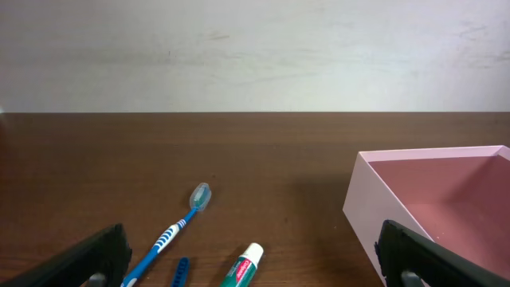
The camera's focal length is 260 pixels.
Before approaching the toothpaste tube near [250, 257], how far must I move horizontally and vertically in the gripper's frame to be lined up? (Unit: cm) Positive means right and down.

(-0.4, 14.2)

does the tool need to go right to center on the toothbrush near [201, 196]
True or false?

False.

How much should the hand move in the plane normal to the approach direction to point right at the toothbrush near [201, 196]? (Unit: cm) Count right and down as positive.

(-7.0, 13.7)

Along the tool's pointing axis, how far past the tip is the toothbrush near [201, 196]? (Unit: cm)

20.1

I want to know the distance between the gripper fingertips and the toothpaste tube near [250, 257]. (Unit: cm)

17.9

